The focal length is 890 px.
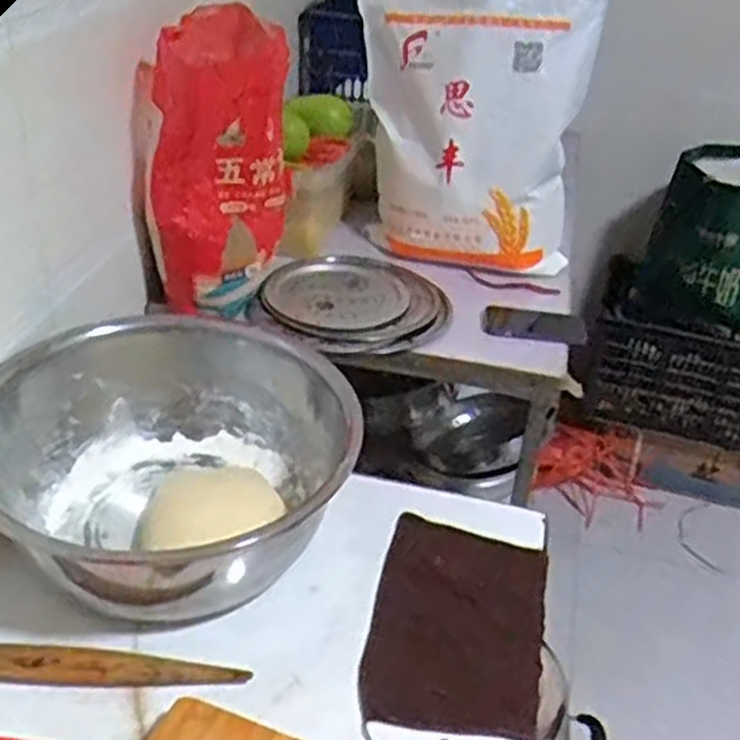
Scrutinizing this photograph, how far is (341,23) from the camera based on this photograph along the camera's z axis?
191.4 cm

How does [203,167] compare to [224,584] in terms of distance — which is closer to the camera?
[224,584]

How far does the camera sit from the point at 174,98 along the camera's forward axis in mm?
1142

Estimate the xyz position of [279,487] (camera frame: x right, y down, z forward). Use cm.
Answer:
(-10.9, 14.2, 107.0)

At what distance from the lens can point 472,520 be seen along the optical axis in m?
1.024

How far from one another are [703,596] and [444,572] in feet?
4.067

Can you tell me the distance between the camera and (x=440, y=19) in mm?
1360

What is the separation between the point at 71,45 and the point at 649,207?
144.2 centimetres

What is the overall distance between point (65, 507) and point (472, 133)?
2.681 feet

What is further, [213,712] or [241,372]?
[241,372]

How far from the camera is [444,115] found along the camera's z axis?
139.9cm

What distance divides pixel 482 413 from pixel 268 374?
0.693 metres

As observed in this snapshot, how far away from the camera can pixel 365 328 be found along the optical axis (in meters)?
1.301

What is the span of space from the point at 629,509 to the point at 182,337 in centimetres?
145.0

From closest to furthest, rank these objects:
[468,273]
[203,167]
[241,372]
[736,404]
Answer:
[241,372] → [203,167] → [468,273] → [736,404]

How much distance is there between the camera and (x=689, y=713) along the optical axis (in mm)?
1722

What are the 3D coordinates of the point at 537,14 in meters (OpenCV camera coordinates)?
(0.259, -0.551, 1.368)

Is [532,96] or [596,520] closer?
[532,96]

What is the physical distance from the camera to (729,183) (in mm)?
1944

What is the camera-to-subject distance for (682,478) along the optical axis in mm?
2180

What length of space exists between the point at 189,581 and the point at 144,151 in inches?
23.70

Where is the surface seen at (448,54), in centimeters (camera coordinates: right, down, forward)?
(12.0, -48.1, 135.1)

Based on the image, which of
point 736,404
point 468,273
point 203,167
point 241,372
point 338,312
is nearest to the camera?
point 241,372
